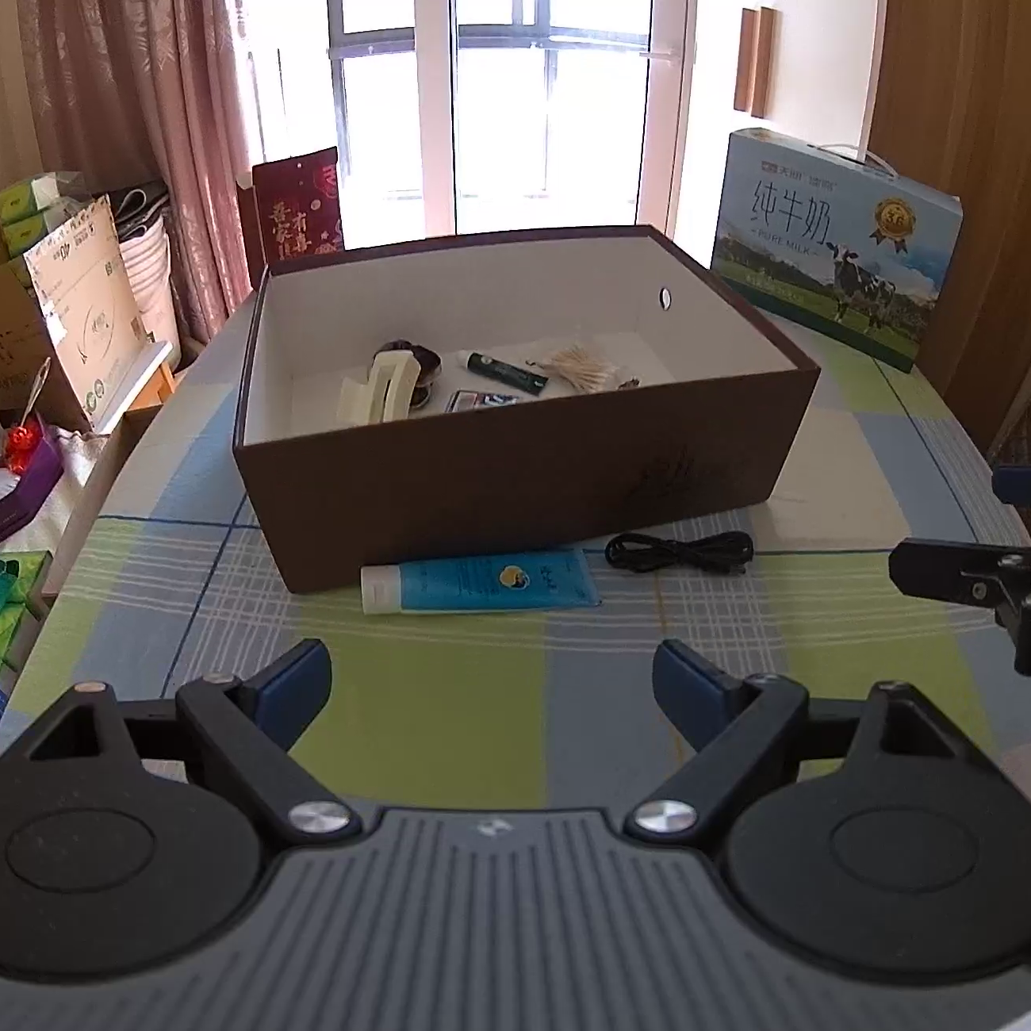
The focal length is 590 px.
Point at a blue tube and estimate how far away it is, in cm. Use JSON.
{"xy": [477, 583], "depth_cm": 34.6}
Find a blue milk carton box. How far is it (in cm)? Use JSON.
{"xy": [834, 242], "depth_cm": 52.1}
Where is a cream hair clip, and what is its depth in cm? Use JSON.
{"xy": [378, 389], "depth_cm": 43.4}
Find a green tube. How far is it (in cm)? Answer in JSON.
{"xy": [505, 373], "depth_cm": 50.1}
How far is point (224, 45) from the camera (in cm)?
102.4
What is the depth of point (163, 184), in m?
1.241
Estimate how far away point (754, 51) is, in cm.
73.4
